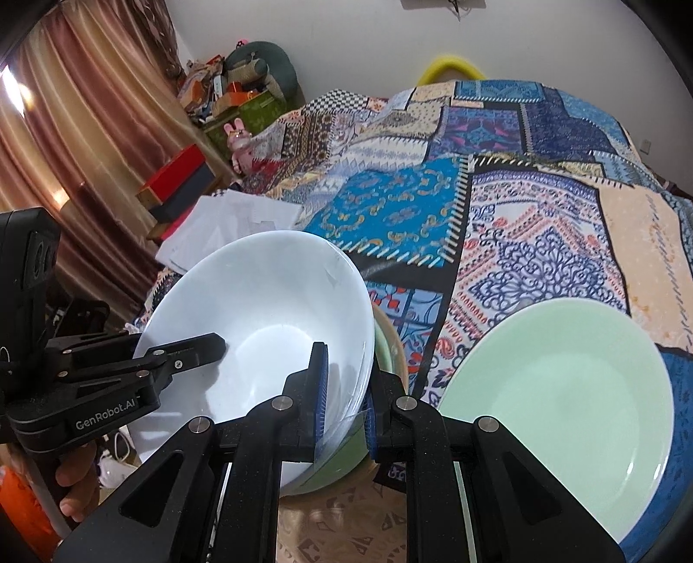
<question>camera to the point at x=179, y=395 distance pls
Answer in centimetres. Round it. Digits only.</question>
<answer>14</answer>
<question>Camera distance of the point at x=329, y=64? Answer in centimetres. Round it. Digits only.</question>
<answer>115</answer>
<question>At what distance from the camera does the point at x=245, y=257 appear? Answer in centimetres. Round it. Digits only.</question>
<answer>16</answer>
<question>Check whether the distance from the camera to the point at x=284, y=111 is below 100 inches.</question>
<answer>Yes.</answer>
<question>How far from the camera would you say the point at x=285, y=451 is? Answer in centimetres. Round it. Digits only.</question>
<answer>6</answer>
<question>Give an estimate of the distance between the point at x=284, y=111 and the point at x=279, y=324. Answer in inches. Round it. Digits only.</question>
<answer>63</answer>
